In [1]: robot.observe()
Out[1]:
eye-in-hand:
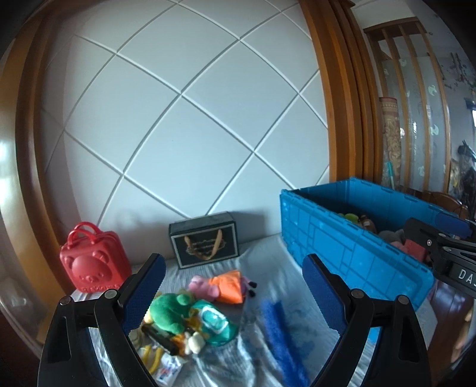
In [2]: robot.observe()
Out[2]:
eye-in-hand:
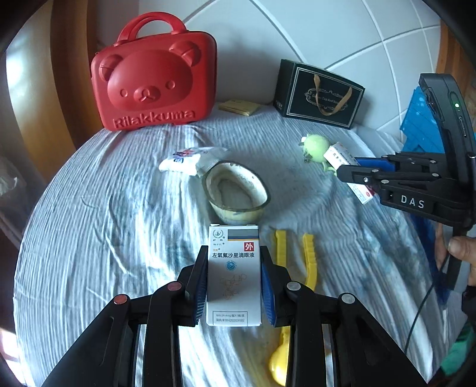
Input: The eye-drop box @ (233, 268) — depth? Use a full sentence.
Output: Measured from the camera, the eye-drop box @ (233, 268) is 0.100 metres away.
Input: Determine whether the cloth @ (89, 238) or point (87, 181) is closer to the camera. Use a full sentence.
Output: Looking at the cloth @ (89, 238) and point (87, 181), what sits nearer the lens is the cloth @ (89, 238).
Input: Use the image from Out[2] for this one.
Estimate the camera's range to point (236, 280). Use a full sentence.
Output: The distance between the lens and point (236, 280) is 0.096 metres.
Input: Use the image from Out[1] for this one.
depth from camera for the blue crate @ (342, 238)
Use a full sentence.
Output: Along the camera's viewing axis, the blue crate @ (342, 238) is 0.364 metres out.
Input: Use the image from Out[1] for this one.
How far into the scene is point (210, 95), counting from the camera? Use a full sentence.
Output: The estimated depth of point (210, 95) from the camera is 0.699 metres.
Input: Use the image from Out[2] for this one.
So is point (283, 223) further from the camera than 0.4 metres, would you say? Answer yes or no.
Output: No
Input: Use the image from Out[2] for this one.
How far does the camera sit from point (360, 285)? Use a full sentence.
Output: Point (360, 285) appears at a camera distance of 0.193 metres.
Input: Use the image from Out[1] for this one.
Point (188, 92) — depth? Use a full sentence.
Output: The camera is separated from point (188, 92) by 0.668 metres.
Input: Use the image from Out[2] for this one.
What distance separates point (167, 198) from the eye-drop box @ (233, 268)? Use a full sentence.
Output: Taking depth into account, point (167, 198) and the eye-drop box @ (233, 268) are 0.199 metres apart.
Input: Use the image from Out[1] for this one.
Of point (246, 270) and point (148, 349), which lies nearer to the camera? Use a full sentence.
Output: For point (246, 270) versus point (148, 349), closer to the camera is point (148, 349).
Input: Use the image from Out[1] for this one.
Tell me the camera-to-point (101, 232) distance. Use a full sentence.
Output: The camera sees point (101, 232) at a depth of 0.600 metres.
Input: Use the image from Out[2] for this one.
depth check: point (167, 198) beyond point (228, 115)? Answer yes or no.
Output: No
